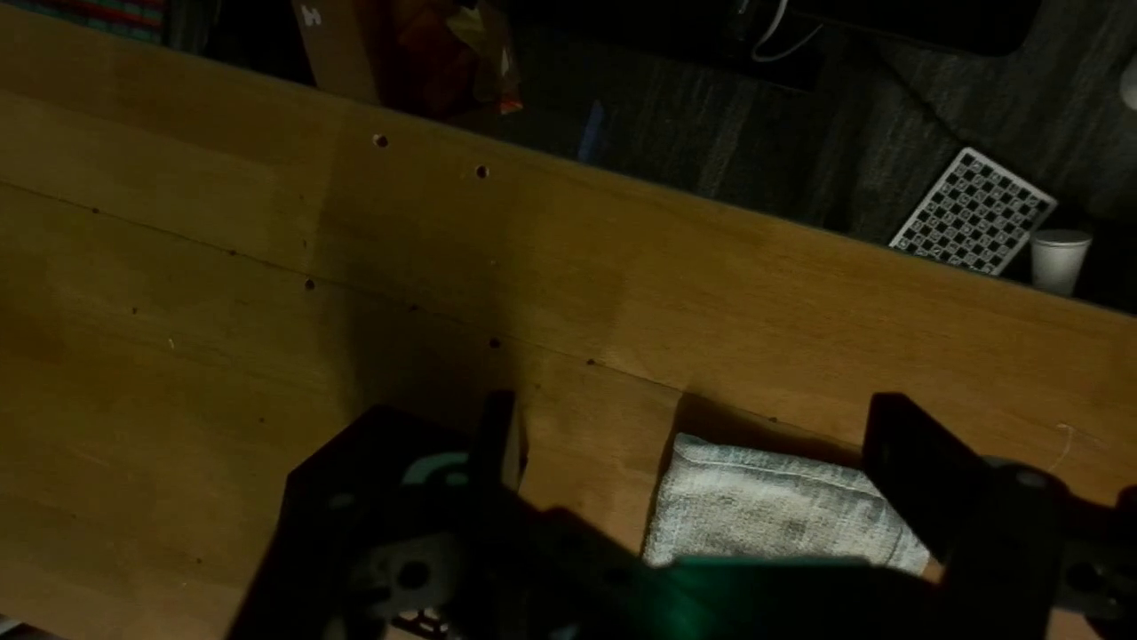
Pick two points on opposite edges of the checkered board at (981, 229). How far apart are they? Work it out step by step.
Actual size ≈ 19.3 cm
Edge pixels: (931, 190), (1014, 255)
Size in pixels = sqrt((1014 - 931)^2 + (255 - 190)^2) = 105 px
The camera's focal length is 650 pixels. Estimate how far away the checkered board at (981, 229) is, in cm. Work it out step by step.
Depth = focal length * actual size / size in pixels = 650 * 19.3 / 105 = 119.5 cm
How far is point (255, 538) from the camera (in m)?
0.60
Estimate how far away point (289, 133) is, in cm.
50.4
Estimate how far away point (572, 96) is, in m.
1.26
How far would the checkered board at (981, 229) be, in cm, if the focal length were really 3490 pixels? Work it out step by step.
Depth = focal length * actual size / size in pixels = 3490 * 19.3 / 105 = 641.5 cm
